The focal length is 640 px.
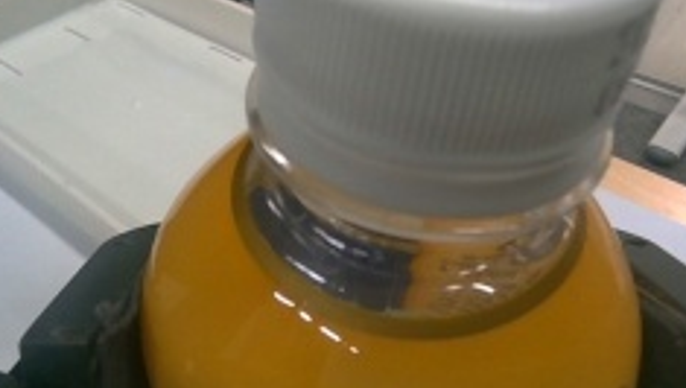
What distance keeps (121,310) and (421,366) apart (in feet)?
0.12

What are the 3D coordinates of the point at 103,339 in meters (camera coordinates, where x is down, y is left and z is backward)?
(0.016, 0.026, -0.068)

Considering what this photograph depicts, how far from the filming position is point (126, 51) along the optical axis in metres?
0.50

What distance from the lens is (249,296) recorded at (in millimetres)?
68

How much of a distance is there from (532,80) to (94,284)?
0.06 metres

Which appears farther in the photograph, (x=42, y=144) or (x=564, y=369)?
(x=42, y=144)

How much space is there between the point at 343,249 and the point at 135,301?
0.03 m

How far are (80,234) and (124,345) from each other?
1.031 ft

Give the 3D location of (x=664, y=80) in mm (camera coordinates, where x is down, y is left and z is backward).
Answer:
(-286, -810, -1651)

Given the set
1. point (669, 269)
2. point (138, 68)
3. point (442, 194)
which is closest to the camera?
point (442, 194)

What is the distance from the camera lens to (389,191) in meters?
0.06

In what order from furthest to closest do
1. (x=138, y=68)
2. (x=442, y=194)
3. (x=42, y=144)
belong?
(x=138, y=68)
(x=42, y=144)
(x=442, y=194)

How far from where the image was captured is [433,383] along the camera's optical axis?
0.06m

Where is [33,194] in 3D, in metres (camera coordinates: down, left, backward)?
(0.000, 0.189, -0.379)

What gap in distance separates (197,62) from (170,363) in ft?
1.47

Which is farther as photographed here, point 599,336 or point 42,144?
point 42,144

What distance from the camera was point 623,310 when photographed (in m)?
0.08

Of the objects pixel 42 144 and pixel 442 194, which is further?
pixel 42 144

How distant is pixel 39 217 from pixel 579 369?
0.36m

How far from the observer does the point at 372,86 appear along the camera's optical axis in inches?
2.00

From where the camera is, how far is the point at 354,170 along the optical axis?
0.06 m

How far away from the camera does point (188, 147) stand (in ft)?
1.38

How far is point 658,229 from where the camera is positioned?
379mm
